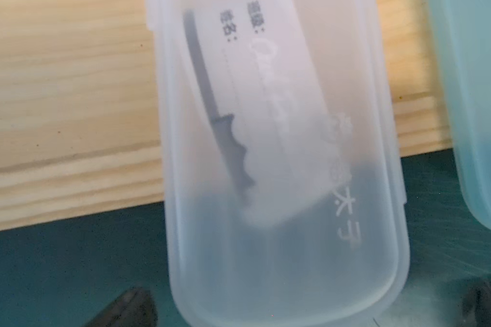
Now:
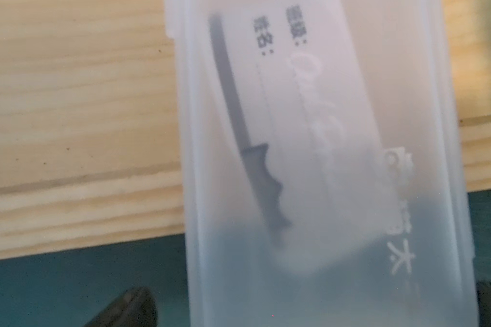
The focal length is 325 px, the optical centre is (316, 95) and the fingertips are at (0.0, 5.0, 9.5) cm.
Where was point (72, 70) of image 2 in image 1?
[63, 63]
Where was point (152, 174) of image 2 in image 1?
[135, 150]
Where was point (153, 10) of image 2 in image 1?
[134, 11]
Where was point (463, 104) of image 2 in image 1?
[401, 83]
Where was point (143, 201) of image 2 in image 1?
[127, 174]
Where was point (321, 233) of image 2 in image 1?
[279, 188]
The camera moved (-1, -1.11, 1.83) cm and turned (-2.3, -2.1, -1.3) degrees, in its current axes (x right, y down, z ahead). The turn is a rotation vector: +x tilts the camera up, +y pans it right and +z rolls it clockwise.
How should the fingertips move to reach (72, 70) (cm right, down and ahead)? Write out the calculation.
In image 1: (63, 63)
Lens distortion: small
With the camera's turn undone = (63, 63) rotated by (2.3, 2.1, 1.3) degrees = (81, 45)
Disparity in y = 45 − 70 = -25 px
Pixels from centre = 45 − 95 = -50 px
Depth = (focal length × move down − pixels from centre × move ahead) / disparity = (325 × (-1.11) − (-50) × 1.83) / (-25) = (-360.75 − (-91.5)) / (-25) = -269.25 / (-25) = 10.8 cm
Right of the camera = (x − centre x) × depth / focal length = (72 − 316) × 10.8 / 325 = -8.1 cm
Down from the camera = (y − centre y) × depth / focal length = (70 − 95) × 10.8 / 325 = -0.8 cm
Offset = (right, down, depth) − fingertips = (-8.1, -0.8, 10.8) − (0.0, 5.0, 9.5) = (-8.1, -5.8, 1.3) cm
Between the fingers? no
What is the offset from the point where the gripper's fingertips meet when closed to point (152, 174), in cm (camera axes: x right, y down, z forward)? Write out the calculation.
In image 1: (135, 150)
Lens distortion: small
With the camera's turn undone = (135, 150) rotated by (2.3, 2.1, 1.3) degrees = (150, 132)
Disparity in y = 132 − 174 = -42 px
Pixels from centre = 132 − 95 = 37 px
Depth = (focal length × move down − pixels from centre × move ahead) / disparity = (325 × (-1.11) − 37 × 1.83) / (-42) = (-360.75 − 67.71) / (-42) = -428.46 / (-42) = 10.2 cm
Right of the camera ≈ -5.2 cm
Down from the camera ≈ 2.3 cm
Offset = (right, down, depth) − fingertips = (-5.2, 2.3, 10.2) − (0.0, 5.0, 9.5) = (-5.2, -2.7, 0.7) cm
Between the fingers? no
